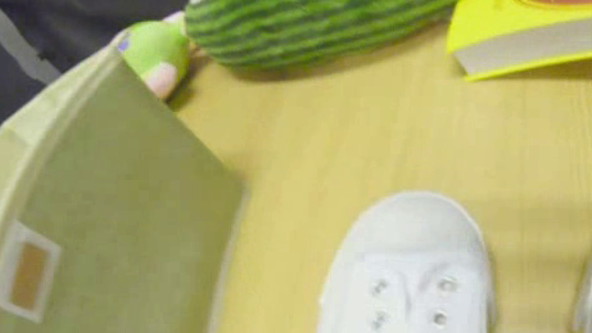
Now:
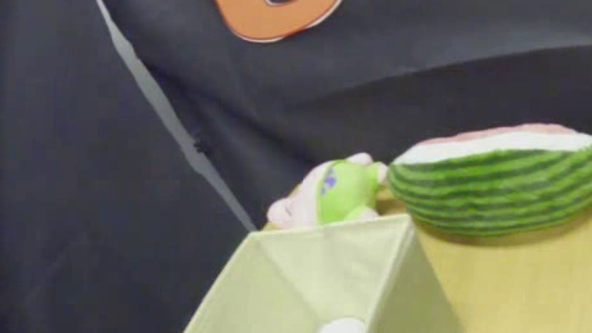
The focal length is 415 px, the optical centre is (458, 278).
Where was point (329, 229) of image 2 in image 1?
[63, 89]
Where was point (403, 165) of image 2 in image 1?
[192, 5]
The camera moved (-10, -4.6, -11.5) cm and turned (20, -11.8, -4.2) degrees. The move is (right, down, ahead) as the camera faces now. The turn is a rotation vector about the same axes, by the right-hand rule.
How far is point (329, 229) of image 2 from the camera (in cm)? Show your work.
In image 1: (63, 89)
Lens distortion: too large to triangulate
Depth by eye: about 33.9 cm
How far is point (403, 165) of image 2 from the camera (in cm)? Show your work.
In image 1: (192, 5)
Lens distortion: too large to triangulate
Depth by eye: about 48.3 cm
